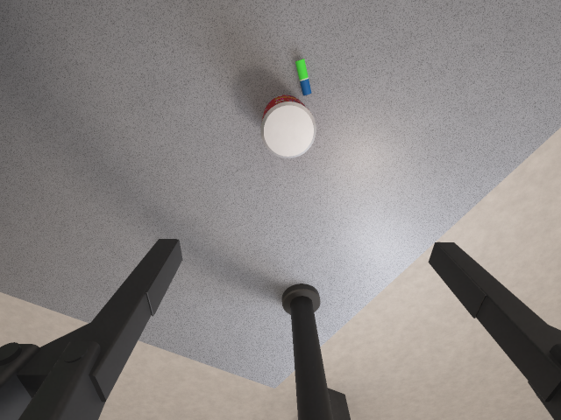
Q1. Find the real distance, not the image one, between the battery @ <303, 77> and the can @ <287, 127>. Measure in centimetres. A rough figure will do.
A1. 11

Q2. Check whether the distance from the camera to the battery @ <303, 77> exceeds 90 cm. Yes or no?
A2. No

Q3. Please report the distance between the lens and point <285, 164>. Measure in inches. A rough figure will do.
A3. 19

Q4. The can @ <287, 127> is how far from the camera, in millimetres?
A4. 351

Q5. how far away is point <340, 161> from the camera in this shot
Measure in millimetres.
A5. 488

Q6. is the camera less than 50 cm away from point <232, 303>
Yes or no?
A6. No

